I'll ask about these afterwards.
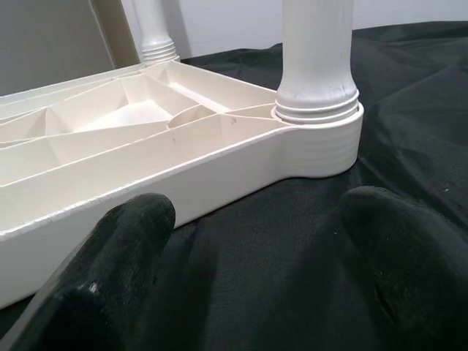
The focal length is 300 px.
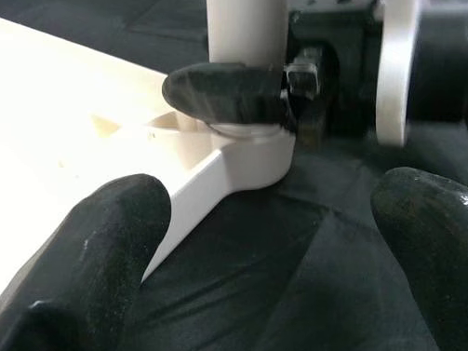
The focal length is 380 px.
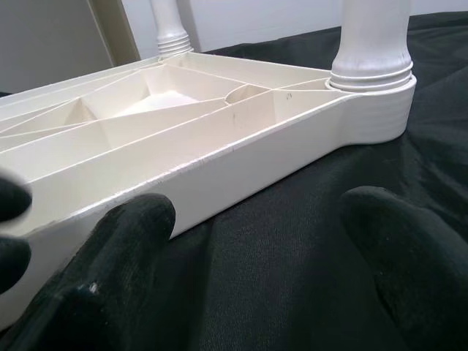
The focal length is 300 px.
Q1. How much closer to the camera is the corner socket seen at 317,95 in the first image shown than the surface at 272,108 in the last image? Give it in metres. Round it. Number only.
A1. 0.07

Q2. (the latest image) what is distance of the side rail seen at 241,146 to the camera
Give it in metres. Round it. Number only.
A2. 0.15

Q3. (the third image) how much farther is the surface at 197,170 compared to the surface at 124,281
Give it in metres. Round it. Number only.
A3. 0.07

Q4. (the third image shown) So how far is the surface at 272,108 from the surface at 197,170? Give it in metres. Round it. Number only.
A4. 0.11

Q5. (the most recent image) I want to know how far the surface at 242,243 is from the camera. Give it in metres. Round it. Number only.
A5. 0.15

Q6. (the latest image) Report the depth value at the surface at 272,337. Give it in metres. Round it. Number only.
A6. 0.10

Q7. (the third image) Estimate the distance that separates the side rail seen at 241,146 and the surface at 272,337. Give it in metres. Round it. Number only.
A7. 0.08

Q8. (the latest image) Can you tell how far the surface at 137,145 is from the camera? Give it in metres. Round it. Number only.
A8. 0.17

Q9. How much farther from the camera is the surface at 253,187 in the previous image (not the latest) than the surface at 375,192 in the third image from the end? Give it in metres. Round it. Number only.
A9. 0.10

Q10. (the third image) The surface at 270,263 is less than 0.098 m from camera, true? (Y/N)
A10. N

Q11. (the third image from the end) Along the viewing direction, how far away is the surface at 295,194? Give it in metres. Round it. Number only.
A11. 0.17

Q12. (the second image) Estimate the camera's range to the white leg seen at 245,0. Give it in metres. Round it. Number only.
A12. 0.15

